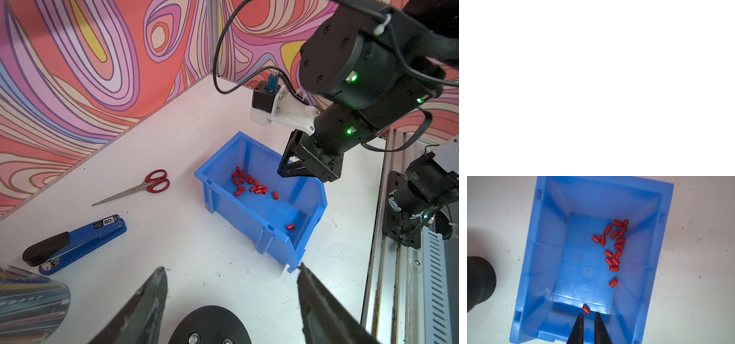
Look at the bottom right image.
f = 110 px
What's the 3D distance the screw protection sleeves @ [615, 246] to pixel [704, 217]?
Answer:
7.7 inches.
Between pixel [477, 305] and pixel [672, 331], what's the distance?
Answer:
17.1 inches.
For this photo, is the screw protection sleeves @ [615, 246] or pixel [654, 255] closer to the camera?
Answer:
Pixel [654, 255].
